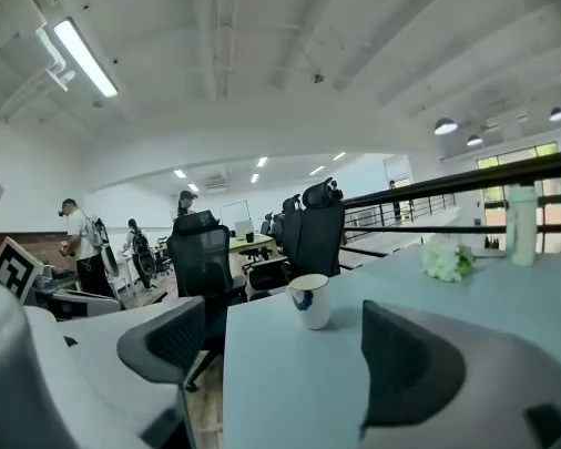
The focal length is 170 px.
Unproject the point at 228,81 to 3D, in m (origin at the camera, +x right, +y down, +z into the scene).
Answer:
(-0.867, -2.421, 2.233)

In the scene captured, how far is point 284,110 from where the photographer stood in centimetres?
291.0

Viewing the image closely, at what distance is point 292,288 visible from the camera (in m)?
0.299

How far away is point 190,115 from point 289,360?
3.541m

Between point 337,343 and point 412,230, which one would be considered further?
point 412,230

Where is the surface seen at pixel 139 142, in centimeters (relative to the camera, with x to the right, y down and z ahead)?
(-249.9, -144.6, 223.5)

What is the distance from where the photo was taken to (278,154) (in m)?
2.950

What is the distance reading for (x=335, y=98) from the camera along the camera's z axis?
10.478 ft

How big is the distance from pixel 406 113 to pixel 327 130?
2.826 m

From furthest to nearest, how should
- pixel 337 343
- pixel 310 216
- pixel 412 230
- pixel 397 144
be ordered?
pixel 397 144
pixel 310 216
pixel 412 230
pixel 337 343

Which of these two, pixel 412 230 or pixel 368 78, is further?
pixel 368 78

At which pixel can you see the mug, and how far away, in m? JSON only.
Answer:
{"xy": [309, 299], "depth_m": 0.277}

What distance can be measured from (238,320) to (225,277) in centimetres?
92.3

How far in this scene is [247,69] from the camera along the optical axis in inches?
86.54

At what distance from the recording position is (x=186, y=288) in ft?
3.766

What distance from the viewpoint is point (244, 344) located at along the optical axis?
28.0cm

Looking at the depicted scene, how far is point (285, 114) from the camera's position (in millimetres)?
2922

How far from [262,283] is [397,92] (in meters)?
4.915
